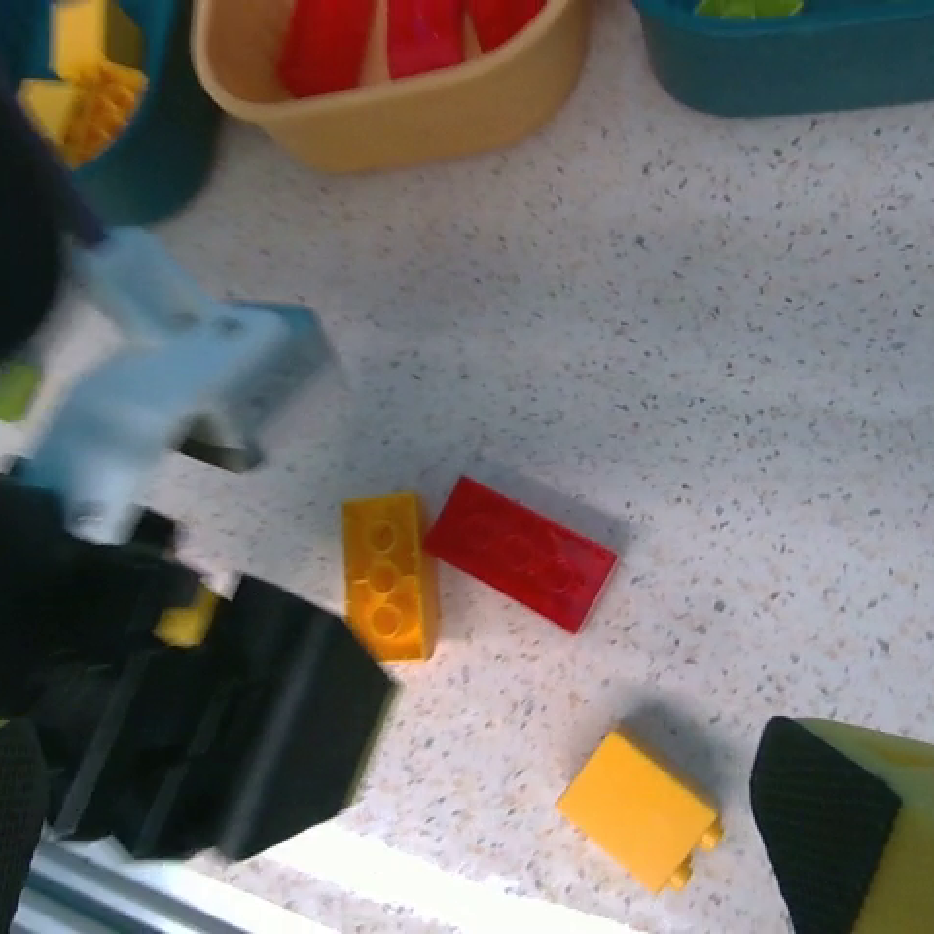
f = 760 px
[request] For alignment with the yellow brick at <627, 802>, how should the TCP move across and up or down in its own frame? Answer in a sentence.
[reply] To face the yellow brick at <627, 802> head-on, the hand should translate 2.9 inches to the right and 4.9 inches down.
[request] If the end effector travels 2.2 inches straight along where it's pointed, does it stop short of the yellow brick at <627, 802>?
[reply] Yes
